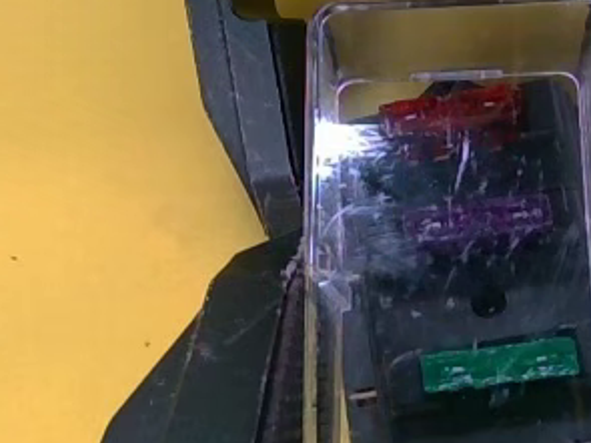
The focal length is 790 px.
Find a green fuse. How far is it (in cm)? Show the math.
Pixel: (469, 369)
Edge pixels: (424, 374), (575, 354)
Span in the image = sqrt((575 - 424)^2 + (374 - 354)^2) = 152 px
Actual span ≈ 1.7 cm
Depth = focal length * actual span / span in the image = 790 * 1.7 / 152 = 8.8 cm
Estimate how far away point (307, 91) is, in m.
0.098
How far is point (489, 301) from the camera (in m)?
0.092
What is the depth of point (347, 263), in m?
0.094
